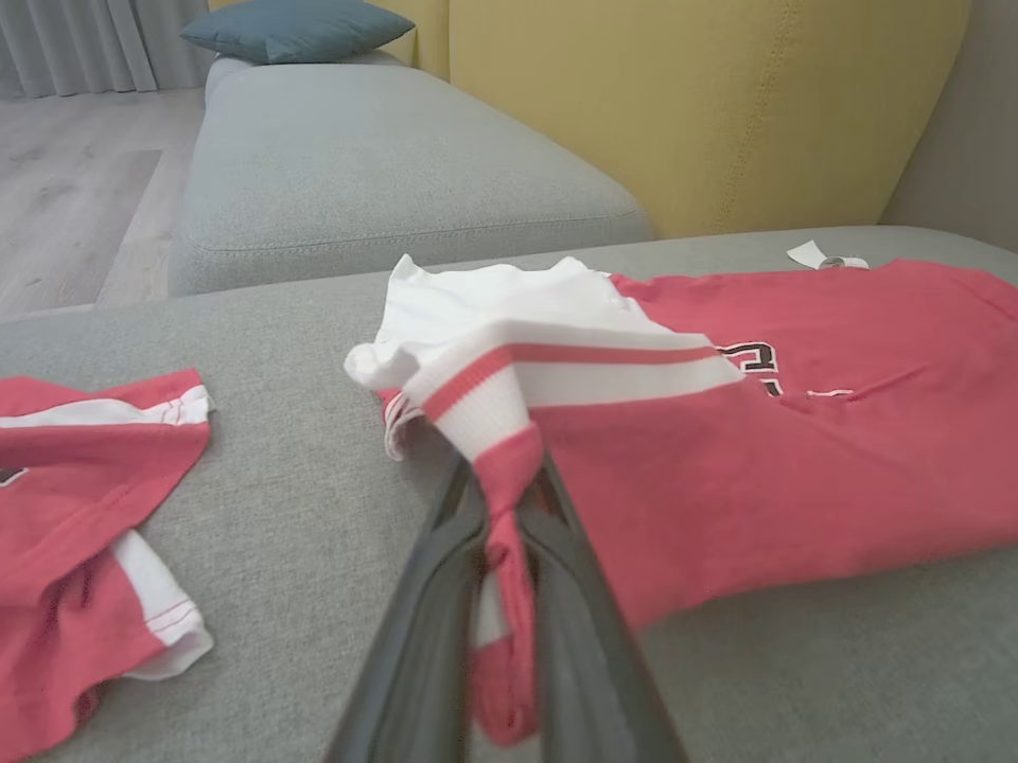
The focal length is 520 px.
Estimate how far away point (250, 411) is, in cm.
23.6
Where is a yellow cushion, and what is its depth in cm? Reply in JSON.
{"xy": [747, 104], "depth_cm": 54.8}
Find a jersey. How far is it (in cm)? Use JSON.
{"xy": [2, 600], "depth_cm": 14.1}
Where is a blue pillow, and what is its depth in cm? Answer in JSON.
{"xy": [261, 30], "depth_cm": 126.9}
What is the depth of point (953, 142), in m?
0.620
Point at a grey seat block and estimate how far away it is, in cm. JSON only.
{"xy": [360, 167], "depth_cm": 59.4}
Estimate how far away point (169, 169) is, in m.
1.697
